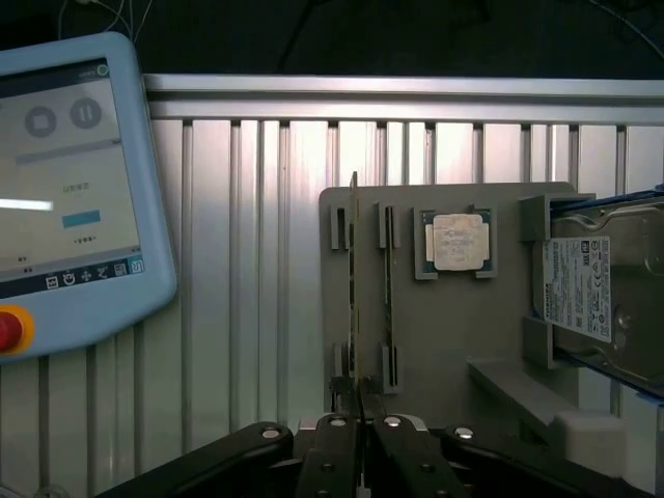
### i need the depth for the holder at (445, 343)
Close to 32.7 cm.

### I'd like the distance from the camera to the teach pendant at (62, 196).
Estimated at 30.4 cm.

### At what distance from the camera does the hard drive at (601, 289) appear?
23.8 cm or so.

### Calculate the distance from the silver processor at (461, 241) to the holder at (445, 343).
Close to 8.4 cm.

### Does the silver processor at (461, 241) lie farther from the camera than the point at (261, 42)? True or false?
false

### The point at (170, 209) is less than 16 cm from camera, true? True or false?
false

